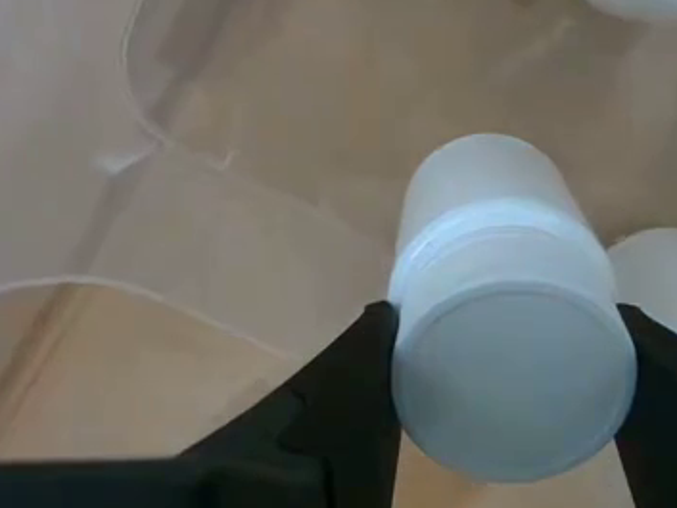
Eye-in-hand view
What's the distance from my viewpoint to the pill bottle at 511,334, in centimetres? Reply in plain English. In camera coordinates, the pill bottle at 511,334 has a depth of 8.6 centimetres.
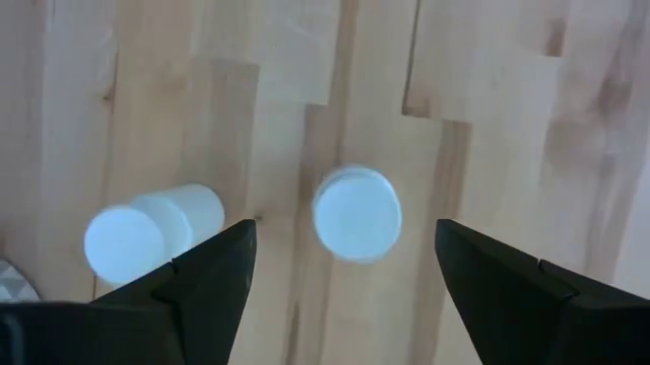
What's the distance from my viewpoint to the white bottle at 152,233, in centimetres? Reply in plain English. In camera coordinates, the white bottle at 152,233 has a depth of 13.6 centimetres.
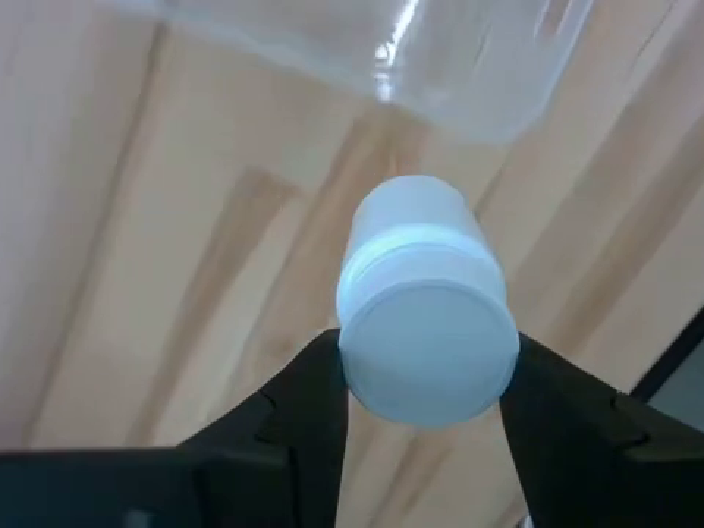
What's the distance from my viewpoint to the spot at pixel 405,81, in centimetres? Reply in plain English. In camera coordinates, the spot at pixel 405,81 has a depth of 25.3 centimetres.
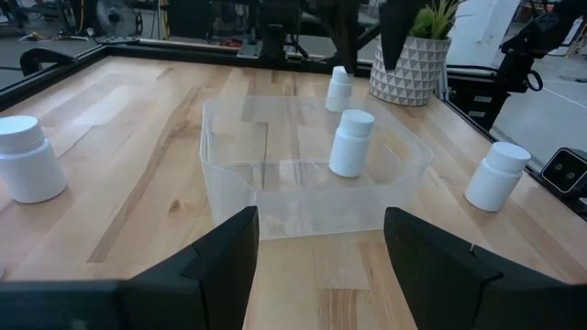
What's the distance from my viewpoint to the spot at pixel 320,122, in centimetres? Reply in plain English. In camera coordinates, the spot at pixel 320,122 has a depth of 36.8 centimetres.
